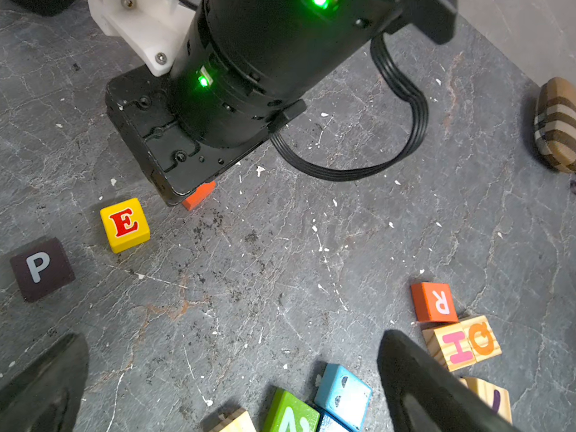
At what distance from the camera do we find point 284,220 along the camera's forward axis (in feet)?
0.931

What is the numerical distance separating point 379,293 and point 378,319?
0.069 feet

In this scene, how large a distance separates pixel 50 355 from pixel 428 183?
370 millimetres

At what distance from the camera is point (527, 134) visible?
0.476 m

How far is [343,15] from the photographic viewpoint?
8.2 cm

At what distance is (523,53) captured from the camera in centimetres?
56.7

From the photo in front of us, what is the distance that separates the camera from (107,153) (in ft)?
0.777

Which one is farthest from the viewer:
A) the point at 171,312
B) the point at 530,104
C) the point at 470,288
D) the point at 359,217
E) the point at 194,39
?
the point at 530,104

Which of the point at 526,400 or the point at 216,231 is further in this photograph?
the point at 526,400

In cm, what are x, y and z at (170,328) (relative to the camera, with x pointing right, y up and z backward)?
(-8.6, -7.6, -21.8)

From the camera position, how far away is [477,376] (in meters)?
0.307

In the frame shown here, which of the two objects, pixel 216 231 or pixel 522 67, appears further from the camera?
pixel 522 67

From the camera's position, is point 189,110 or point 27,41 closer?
point 189,110

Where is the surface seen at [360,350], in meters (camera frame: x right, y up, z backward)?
(0.055, -0.099, -0.272)

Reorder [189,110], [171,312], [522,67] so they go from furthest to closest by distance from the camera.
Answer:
1. [522,67]
2. [171,312]
3. [189,110]

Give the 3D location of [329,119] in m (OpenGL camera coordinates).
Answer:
(0.044, 0.103, -0.347)

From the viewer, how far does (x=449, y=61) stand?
476mm

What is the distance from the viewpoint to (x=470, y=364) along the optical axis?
291 mm

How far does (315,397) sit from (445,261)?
184 mm

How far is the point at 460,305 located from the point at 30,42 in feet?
1.549

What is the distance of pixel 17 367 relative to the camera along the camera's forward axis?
0.174m

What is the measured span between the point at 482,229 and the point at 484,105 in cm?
19.2

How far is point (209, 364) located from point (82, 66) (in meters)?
0.275
